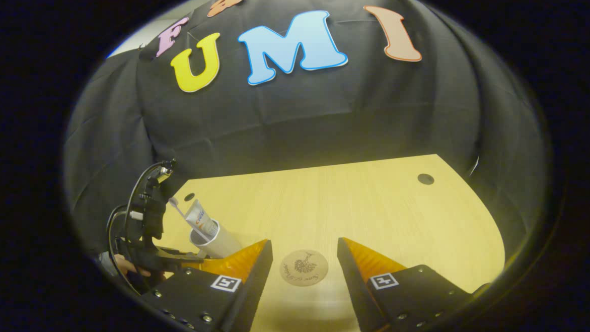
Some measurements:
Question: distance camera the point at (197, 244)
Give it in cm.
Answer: 24.0

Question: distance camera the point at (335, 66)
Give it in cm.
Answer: 40.8

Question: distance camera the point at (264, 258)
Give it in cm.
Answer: 11.2

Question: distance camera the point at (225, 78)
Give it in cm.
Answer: 53.2

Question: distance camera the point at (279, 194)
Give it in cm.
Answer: 48.6

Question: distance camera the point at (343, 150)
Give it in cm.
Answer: 55.6

